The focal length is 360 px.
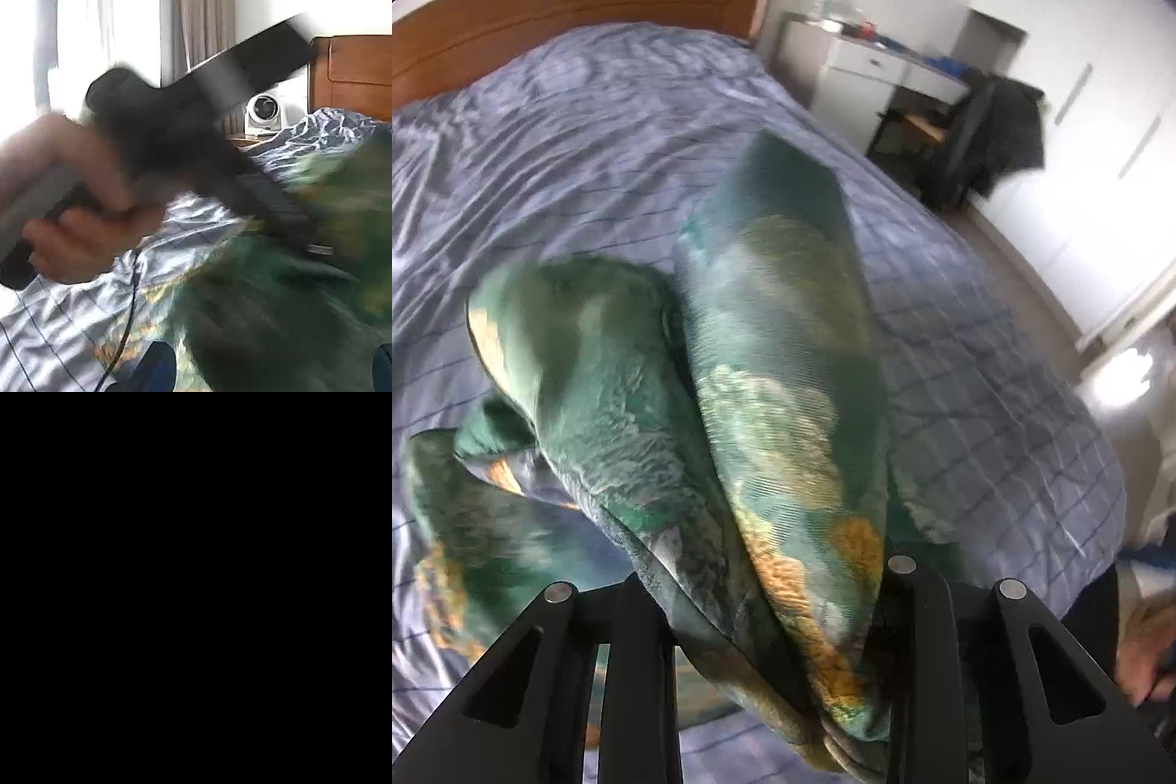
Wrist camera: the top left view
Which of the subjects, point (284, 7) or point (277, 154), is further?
point (284, 7)

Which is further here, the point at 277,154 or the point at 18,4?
the point at 18,4

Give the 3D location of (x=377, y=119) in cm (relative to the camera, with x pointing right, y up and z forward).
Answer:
(93.5, 43.3, 171.6)

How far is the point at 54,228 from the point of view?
0.180 metres

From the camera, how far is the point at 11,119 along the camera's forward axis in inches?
103.04

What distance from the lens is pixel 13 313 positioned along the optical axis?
53.3 cm

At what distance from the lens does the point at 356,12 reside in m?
1.804

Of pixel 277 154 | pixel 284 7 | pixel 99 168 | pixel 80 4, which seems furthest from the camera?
pixel 80 4

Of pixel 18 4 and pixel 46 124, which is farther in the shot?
pixel 18 4

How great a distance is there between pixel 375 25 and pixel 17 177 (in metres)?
2.139

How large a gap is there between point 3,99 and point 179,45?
56.73 inches

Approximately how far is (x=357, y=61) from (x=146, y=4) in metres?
1.575

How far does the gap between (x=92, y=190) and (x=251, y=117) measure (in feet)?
7.359

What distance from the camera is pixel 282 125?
92.78 inches

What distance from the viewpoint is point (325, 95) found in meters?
1.965

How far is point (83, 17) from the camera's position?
2.670 meters

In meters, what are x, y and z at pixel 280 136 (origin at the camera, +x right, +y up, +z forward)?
(0.363, 0.268, 1.551)

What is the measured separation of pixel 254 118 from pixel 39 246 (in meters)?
2.244

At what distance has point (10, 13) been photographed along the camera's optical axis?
94.88 inches

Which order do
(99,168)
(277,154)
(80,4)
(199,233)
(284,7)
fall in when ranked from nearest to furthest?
(99,168) < (199,233) < (277,154) < (284,7) < (80,4)

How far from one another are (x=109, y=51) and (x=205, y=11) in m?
0.906

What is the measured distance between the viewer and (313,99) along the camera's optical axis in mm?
2032

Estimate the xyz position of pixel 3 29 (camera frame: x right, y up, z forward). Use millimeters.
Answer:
(-1620, 1373, 2410)
